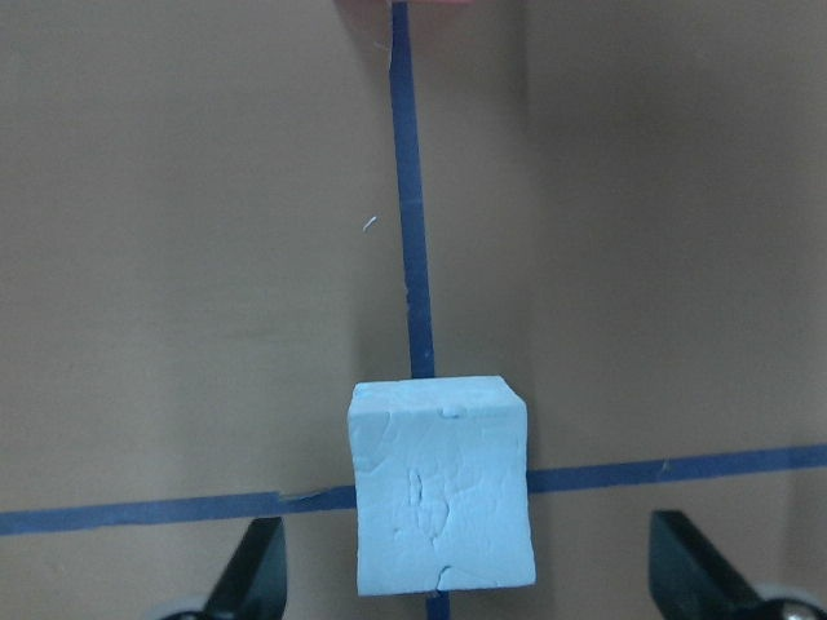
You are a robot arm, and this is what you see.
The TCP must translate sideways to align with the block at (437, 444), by 0.6 cm to the left.
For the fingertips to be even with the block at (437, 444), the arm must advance 3.5 cm.
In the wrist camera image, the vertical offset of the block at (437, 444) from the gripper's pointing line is 1.1 cm up.
